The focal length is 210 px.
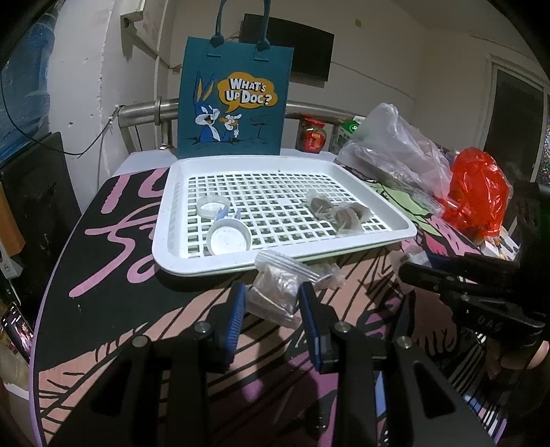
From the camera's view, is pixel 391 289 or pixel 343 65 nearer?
pixel 391 289

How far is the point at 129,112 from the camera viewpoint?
39.0cm

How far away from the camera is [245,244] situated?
0.638ft

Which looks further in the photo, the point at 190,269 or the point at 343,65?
the point at 343,65

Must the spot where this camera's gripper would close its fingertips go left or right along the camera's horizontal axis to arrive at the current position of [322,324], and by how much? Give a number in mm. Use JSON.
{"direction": "right", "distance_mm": 22}

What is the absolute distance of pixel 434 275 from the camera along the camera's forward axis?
0.13 meters

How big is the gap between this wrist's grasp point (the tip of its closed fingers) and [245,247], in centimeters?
7.1

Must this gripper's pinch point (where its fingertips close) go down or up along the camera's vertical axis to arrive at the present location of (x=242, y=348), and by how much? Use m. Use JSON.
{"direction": "down", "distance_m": 0.051}

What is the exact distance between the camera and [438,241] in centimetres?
29.6

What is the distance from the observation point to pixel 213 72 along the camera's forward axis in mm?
361

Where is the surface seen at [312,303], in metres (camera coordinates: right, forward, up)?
(0.020, 0.099, -0.035)

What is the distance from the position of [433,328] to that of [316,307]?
0.17 meters

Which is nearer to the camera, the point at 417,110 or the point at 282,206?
the point at 282,206

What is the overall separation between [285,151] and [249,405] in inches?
23.03

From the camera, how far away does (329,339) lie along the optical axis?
7.4 centimetres

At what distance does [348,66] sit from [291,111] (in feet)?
5.12

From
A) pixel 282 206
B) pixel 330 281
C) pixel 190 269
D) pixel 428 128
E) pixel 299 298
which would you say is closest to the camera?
pixel 299 298

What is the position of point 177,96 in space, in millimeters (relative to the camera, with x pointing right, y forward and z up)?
(-697, 1209, 1001)

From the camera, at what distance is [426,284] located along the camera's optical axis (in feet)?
0.43

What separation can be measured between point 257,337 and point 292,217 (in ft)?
0.52

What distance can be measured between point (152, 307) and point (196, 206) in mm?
143

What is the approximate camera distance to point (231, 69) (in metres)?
0.37

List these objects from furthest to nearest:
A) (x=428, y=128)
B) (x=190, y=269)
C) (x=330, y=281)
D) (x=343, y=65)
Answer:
(x=428, y=128), (x=343, y=65), (x=330, y=281), (x=190, y=269)

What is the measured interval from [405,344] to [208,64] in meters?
0.54

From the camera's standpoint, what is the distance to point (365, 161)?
1.550 feet

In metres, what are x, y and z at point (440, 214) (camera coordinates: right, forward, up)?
(0.387, 0.371, 0.041)

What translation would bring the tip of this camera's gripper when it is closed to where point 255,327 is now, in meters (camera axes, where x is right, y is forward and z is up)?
(-0.013, 0.024, -0.041)
